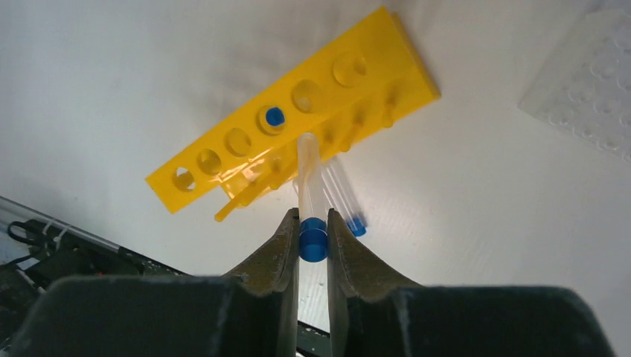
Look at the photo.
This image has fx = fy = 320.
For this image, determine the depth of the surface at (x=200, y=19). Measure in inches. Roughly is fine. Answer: approx. 12 inches
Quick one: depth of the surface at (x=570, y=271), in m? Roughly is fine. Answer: approx. 0.30 metres
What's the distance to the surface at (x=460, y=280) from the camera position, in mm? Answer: approx. 328 millimetres
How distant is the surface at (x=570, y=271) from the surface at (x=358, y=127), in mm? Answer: approx. 240 millimetres
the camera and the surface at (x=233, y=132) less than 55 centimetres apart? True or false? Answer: true
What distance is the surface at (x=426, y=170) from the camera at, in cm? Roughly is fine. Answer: approx. 30 centimetres
